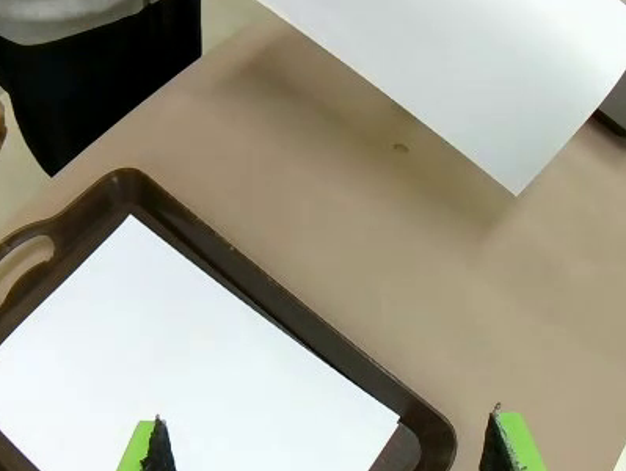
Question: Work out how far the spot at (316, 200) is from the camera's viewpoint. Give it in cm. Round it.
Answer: about 54 cm

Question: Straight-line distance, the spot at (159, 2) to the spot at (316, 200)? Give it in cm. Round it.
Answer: about 35 cm

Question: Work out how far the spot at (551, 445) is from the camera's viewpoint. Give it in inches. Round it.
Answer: about 18 in

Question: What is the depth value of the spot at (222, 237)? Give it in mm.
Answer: about 478 mm

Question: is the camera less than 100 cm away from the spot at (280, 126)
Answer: yes

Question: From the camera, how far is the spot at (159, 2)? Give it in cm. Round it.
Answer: about 66 cm

